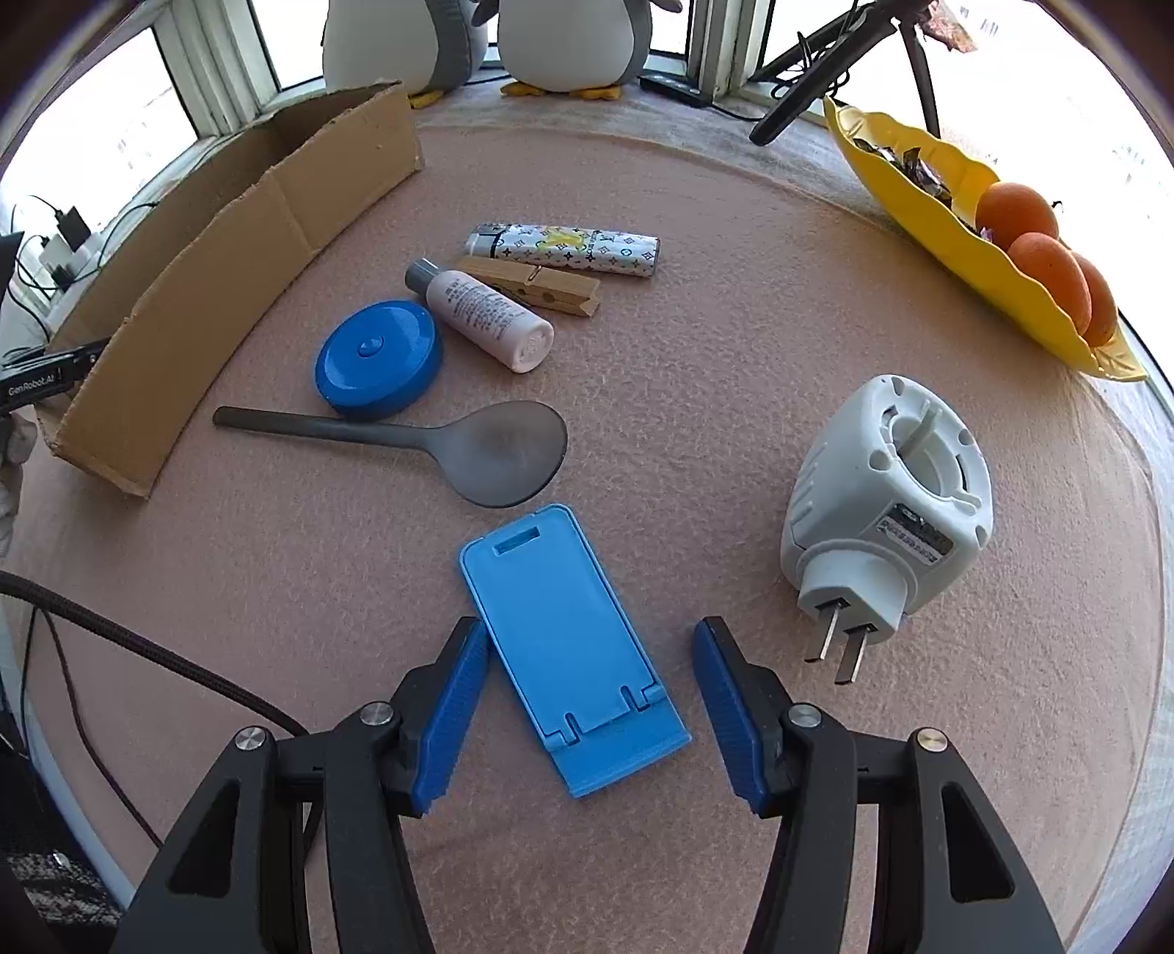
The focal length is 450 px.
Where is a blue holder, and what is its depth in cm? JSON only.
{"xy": [580, 671], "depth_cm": 11.4}
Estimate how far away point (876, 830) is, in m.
0.097
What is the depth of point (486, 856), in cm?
9.9
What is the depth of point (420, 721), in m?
0.074
